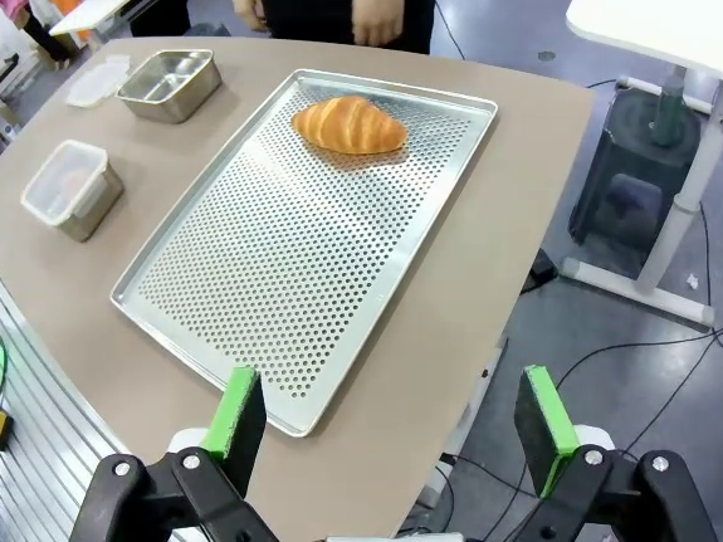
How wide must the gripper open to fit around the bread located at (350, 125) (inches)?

2.7 inches.

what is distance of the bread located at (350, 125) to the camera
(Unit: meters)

0.477 meters.

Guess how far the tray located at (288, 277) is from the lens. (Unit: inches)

17.2 inches.

